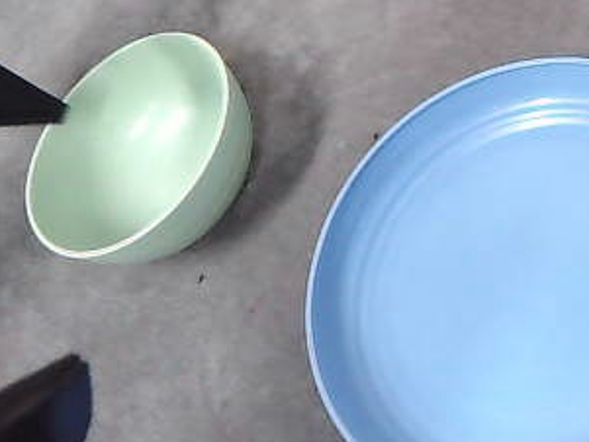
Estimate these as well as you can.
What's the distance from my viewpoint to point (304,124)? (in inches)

about 19.2 in

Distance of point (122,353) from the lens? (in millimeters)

about 489 mm

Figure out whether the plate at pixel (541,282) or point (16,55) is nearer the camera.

the plate at pixel (541,282)

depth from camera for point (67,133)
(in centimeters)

about 53.9 cm

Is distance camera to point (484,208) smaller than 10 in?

no

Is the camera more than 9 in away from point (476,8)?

yes

